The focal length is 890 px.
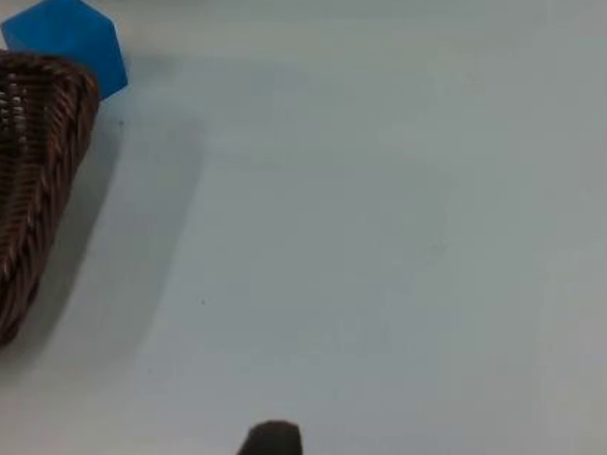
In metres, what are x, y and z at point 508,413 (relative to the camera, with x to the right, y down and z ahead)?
(0.098, 0.089, 0.424)

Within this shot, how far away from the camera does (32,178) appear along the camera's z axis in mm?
520

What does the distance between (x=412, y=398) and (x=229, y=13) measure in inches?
12.91

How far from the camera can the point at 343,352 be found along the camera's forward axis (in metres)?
0.450

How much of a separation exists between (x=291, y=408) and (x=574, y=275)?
169 mm

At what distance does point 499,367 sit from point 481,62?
236 mm

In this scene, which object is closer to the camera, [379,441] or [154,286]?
[379,441]

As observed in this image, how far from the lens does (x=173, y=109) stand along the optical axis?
0.574 meters

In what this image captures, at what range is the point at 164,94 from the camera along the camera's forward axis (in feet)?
1.914

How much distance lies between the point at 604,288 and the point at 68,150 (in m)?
0.289

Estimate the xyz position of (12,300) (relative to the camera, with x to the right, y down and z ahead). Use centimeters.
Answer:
(-13.3, 3.3, 41.6)

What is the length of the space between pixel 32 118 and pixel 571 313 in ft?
1.043

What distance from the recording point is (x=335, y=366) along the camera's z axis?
445 mm

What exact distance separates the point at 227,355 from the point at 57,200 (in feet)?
0.376

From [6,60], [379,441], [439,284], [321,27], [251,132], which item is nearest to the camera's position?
[379,441]

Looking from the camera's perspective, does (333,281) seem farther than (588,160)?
No

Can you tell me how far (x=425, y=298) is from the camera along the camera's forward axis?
1.540 ft

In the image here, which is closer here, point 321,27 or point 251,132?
point 251,132

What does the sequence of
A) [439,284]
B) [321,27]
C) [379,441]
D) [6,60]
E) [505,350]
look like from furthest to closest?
1. [321,27]
2. [6,60]
3. [439,284]
4. [505,350]
5. [379,441]

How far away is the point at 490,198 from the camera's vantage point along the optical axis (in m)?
0.513

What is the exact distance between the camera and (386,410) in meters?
0.428

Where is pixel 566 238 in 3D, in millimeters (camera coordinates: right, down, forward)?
(146, 6, 492)

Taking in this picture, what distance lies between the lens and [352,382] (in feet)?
1.440
